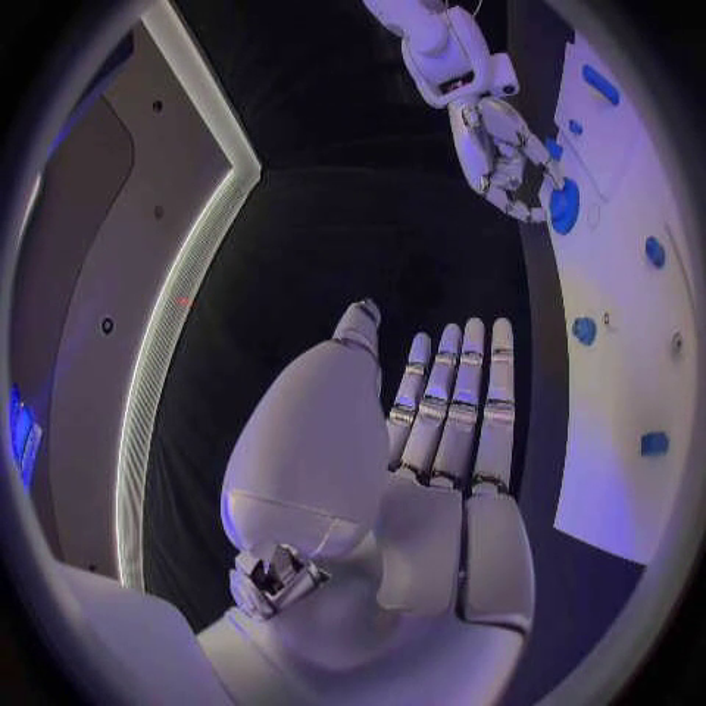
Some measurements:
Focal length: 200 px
<question>Please report the distance between the lens and the spot at pixel <246, 218>.</question>
<answer>About 109.8 cm.</answer>
<question>Please verify whether the lens is less than 180 cm from the spot at pixel <258, 234>.</question>
<answer>Yep.</answer>
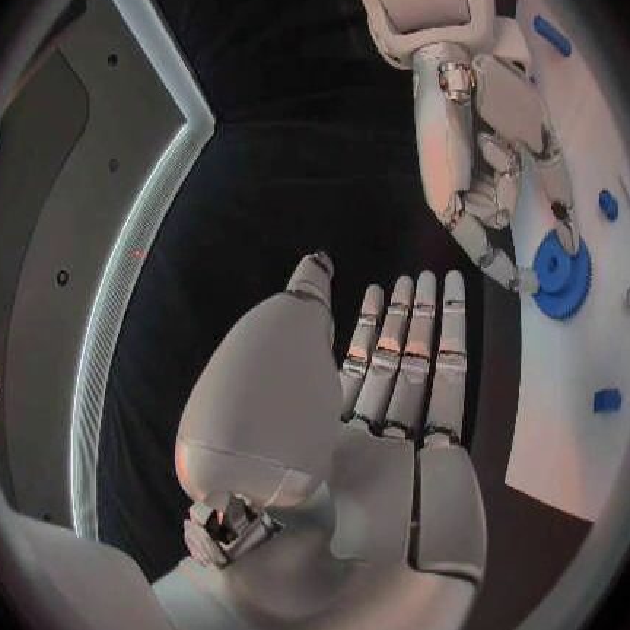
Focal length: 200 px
<question>Please report the distance between the lens and the spot at pixel <381, 126>.</question>
<answer>About 90.5 cm.</answer>
<question>Please verify whether the lens is less than 150 cm from the spot at pixel <333, 124>.</question>
<answer>Yep.</answer>
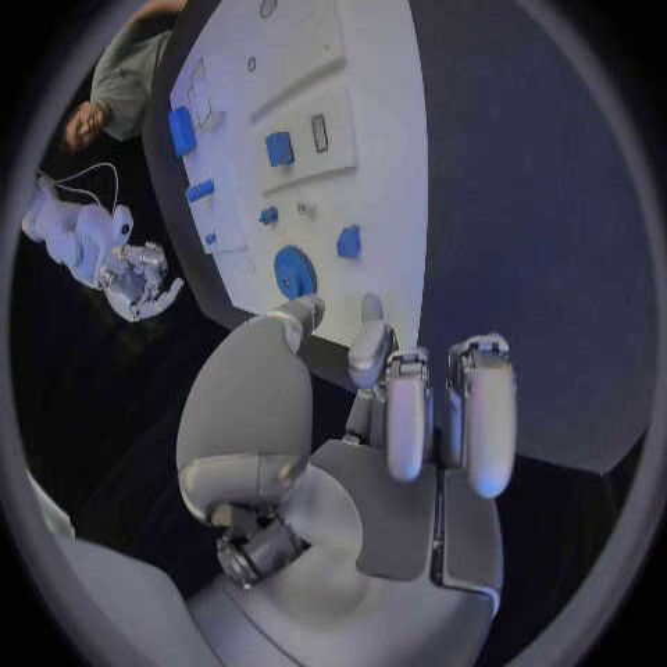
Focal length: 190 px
<question>Please report the distance between the lens and the spot at pixel <346, 300>.</question>
<answer>About 21.3 cm.</answer>
<question>Please verify whether the lens is less than 50 cm from the spot at pixel <309, 256>.</question>
<answer>Yep.</answer>
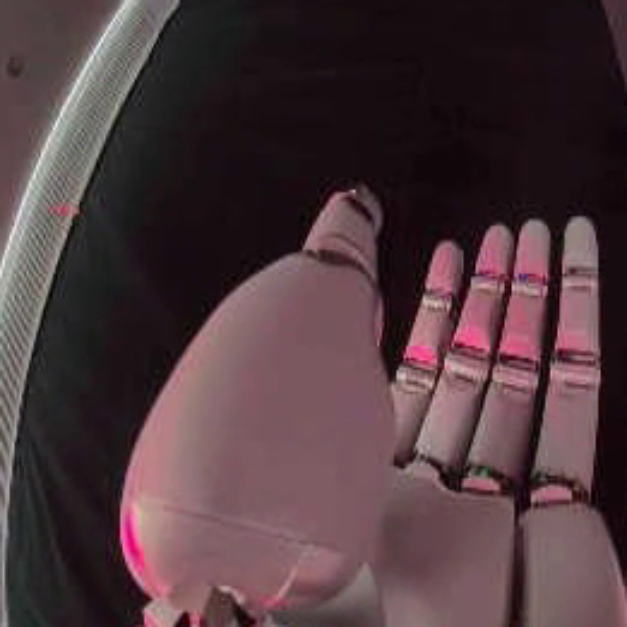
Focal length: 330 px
<question>Please report the distance between the lens and the spot at pixel <330, 152>.</question>
<answer>About 73.9 cm.</answer>
<question>Please verify whether the lens is less than 100 cm from the spot at pixel <380, 58>.</question>
<answer>Yep.</answer>
